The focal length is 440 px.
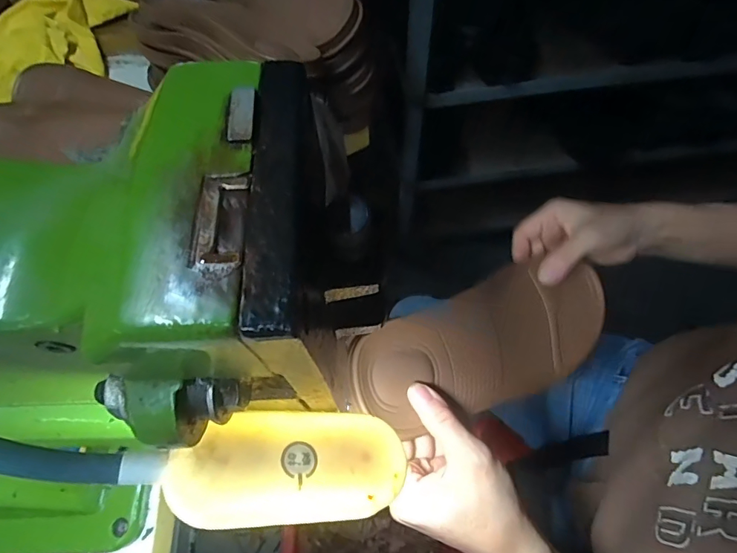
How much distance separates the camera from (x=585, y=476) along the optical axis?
434 mm

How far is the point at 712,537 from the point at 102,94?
596 millimetres

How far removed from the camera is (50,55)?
638mm

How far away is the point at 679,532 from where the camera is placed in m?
0.257

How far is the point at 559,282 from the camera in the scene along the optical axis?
40.0 cm

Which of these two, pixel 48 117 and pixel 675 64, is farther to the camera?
pixel 675 64

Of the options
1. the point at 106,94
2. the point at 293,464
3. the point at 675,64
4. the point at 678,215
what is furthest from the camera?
the point at 675,64

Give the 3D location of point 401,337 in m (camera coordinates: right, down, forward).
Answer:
(0.023, 0.042, 0.306)

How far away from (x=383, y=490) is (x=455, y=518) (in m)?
0.139

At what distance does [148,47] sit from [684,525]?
66.6cm

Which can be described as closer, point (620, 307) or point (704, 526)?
point (704, 526)

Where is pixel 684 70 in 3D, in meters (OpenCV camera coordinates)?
(0.568, -0.369, 0.795)

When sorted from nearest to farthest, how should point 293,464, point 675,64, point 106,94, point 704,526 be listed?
1. point 293,464
2. point 704,526
3. point 106,94
4. point 675,64

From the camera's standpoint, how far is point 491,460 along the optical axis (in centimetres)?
26.4

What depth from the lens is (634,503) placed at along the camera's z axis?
1.017 ft

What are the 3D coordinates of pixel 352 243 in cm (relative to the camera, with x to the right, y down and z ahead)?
(-4.7, -9.7, 129.7)

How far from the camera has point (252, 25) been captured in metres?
0.503

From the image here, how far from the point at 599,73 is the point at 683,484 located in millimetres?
728

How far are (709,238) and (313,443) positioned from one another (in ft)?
1.363

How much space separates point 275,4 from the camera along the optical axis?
0.518 meters

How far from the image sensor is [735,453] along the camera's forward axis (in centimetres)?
24.6

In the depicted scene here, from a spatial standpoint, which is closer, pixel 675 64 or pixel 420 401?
pixel 420 401

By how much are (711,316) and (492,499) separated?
100.8cm
